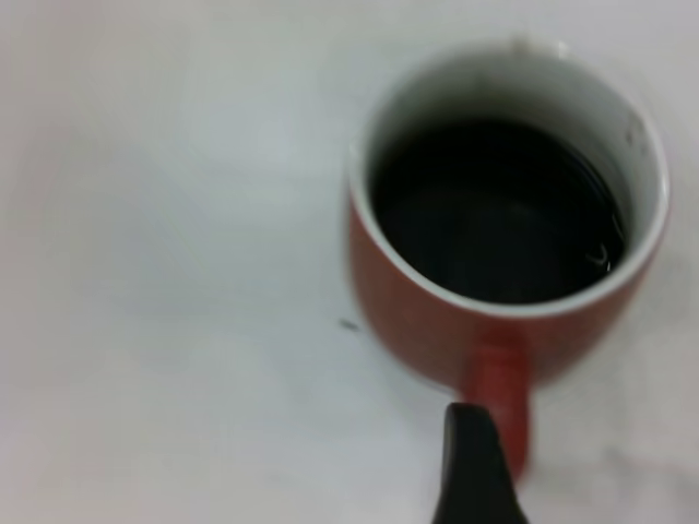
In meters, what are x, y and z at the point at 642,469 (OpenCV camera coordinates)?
(0.111, 0.075, 0.248)

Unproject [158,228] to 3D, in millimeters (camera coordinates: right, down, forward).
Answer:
(-81, -17, 292)

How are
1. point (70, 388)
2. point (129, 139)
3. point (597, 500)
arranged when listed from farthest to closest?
point (129, 139)
point (70, 388)
point (597, 500)

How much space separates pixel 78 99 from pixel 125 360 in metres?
0.13

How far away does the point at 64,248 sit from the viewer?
11.49 inches

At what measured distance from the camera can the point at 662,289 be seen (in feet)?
0.88

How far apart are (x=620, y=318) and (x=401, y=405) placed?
94mm

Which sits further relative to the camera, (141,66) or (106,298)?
(141,66)

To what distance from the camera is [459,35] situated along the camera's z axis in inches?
12.55

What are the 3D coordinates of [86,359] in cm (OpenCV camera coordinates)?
(-10.6, 3.8, 27.7)

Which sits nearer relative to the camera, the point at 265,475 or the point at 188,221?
the point at 265,475

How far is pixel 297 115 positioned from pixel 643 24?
168 mm

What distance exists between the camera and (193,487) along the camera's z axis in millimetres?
260

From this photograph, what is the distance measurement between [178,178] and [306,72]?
7.8 cm

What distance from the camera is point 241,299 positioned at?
280mm

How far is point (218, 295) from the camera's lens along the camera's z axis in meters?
0.28

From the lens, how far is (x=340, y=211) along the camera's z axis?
28.9cm

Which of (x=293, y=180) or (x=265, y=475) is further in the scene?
(x=293, y=180)

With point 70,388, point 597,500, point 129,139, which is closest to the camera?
point 597,500

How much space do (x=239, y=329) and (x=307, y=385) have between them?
0.04 m

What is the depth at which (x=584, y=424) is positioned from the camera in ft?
0.84

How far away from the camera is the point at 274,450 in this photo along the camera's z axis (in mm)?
262

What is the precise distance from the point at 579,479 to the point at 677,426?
43mm
